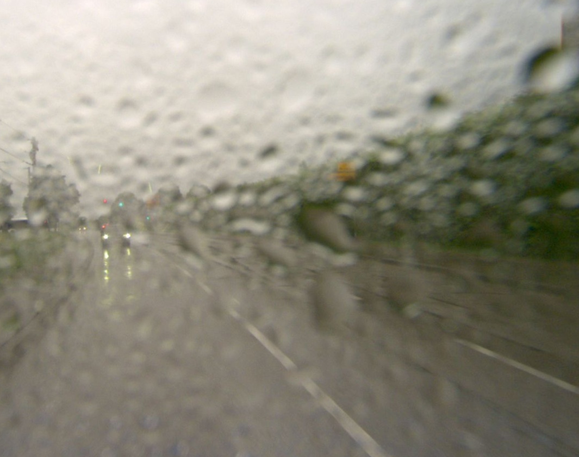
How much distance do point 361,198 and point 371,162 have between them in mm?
1729

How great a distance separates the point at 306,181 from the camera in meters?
28.3

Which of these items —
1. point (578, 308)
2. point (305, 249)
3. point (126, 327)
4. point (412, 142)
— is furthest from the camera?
point (305, 249)

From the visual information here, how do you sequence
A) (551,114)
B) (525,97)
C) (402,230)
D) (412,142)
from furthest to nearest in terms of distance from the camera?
1. (402,230)
2. (412,142)
3. (525,97)
4. (551,114)

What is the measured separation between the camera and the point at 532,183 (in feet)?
44.3

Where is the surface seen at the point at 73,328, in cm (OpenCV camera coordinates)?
(-343, 161, 726)

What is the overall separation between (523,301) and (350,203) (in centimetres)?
1422

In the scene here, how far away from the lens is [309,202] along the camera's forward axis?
28.5m

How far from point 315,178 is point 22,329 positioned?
21682mm

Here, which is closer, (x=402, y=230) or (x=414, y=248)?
(x=414, y=248)

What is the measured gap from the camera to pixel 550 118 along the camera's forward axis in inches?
485

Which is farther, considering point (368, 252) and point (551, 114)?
point (368, 252)

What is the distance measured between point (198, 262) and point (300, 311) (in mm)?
10722

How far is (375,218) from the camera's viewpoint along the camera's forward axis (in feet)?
72.2

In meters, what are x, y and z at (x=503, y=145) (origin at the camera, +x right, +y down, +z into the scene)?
(4.95, -2.09, 14.46)

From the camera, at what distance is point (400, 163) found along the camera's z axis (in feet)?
64.2

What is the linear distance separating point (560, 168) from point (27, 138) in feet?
83.9

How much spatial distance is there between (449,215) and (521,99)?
443cm

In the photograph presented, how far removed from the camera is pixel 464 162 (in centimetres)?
1614

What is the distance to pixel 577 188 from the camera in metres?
12.3

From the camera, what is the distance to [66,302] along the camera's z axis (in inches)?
362

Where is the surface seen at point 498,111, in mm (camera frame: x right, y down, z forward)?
(5136, -3114, 15302)

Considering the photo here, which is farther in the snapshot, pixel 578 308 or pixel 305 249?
pixel 305 249
